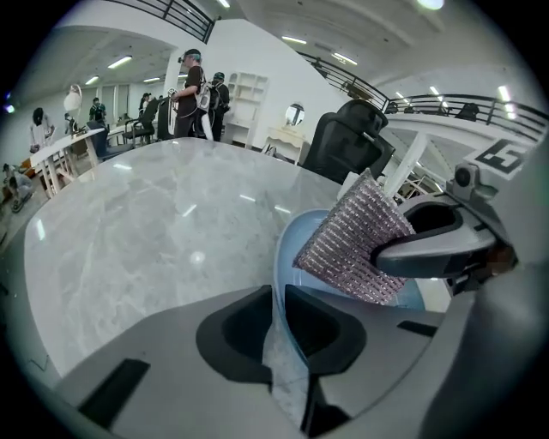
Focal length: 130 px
Prompt: Along the viewing direction, how far away is the surface at (x=351, y=293)? Use inches.
Response: 4.0 inches, roughly.

Prompt: The surface at (x=180, y=164) or the surface at (x=315, y=243): which one is farther away from the camera?
Response: The surface at (x=180, y=164) is more distant.

Prompt: the depth at the surface at (x=327, y=179)? Use inches.
Response: Around 20.2 inches.

